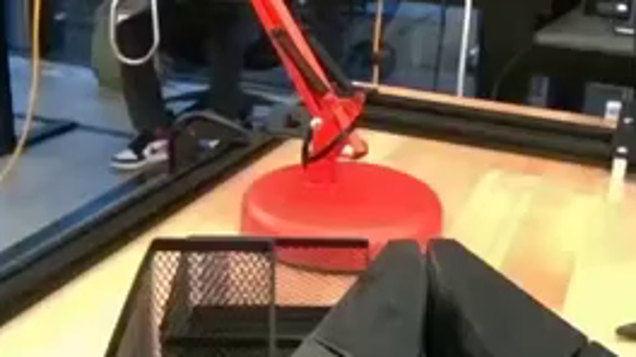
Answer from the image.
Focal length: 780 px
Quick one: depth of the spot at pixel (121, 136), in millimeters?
3372
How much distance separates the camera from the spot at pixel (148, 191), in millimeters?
601
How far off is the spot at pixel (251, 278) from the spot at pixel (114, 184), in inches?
104.8
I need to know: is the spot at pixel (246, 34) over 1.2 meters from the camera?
Yes.
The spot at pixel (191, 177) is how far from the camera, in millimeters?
637
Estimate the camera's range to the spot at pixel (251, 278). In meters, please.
0.334
